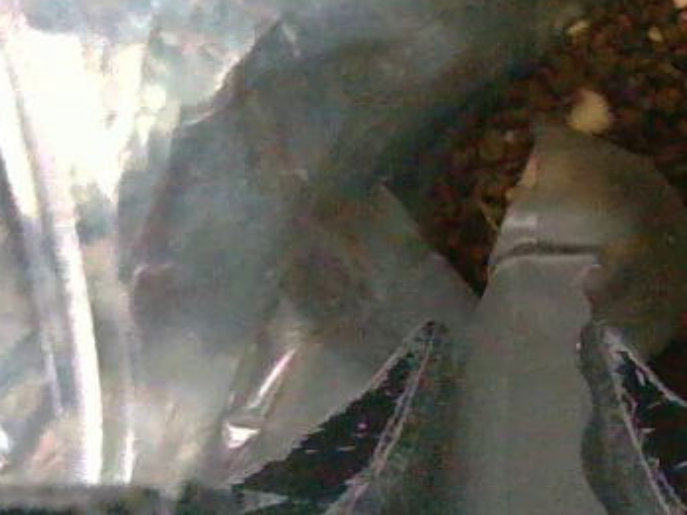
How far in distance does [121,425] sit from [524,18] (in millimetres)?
199

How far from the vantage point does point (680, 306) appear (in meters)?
0.185

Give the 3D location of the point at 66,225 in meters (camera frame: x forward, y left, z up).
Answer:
(0.156, 0.046, 0.006)

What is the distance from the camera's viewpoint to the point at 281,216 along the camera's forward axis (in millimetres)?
197

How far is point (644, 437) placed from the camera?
0.087 m

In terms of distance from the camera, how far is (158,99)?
160 mm

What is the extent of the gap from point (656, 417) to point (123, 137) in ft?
0.347

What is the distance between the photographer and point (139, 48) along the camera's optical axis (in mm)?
157

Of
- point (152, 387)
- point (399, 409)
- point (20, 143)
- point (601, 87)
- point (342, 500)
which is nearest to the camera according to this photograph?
point (342, 500)

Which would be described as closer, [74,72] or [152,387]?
[74,72]

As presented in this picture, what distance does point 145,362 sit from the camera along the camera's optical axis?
173 millimetres

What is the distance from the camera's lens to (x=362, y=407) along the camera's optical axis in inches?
4.09

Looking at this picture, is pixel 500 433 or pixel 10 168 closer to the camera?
pixel 500 433

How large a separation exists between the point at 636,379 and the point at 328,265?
0.131 m

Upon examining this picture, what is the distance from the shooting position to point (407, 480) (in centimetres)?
8.4

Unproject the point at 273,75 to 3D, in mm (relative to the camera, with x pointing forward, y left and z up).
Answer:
(180, 13, 37)

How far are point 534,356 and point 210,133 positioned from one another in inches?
2.98
